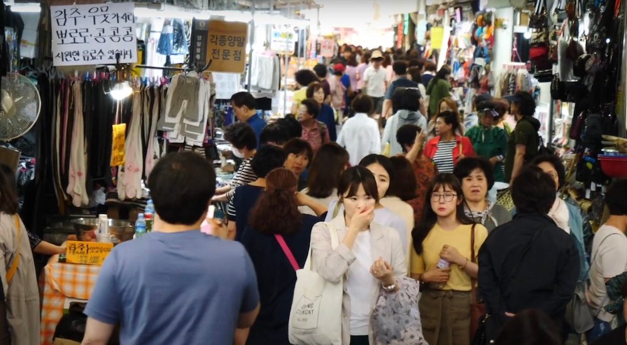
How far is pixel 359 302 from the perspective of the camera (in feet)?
13.2

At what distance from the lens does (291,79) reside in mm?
17766

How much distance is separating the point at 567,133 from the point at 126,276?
835cm

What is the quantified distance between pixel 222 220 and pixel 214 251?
10.1ft

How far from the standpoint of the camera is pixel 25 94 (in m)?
6.47

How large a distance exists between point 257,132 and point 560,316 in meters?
4.81

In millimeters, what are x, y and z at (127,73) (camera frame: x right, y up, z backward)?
(-1571, 840, -7215)

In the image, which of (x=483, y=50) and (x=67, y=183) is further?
(x=483, y=50)

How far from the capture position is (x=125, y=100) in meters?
7.31

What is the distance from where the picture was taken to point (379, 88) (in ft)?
50.9

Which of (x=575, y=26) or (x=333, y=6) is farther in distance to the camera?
(x=333, y=6)

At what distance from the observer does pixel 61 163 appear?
7.12 meters

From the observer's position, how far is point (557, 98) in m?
8.49

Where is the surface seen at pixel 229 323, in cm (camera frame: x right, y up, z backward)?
(-28, -51, -288)

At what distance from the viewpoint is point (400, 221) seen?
468 centimetres

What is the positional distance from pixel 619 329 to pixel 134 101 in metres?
4.86

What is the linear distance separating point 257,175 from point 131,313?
9.37ft

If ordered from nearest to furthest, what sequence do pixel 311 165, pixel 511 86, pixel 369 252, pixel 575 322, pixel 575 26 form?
pixel 369 252
pixel 575 322
pixel 311 165
pixel 575 26
pixel 511 86

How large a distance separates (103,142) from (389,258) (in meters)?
3.88

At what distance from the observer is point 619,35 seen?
271 inches

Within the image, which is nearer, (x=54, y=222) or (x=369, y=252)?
(x=369, y=252)

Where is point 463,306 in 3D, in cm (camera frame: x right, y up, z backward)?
(84, -75, -479)

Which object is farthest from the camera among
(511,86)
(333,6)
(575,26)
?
(333,6)
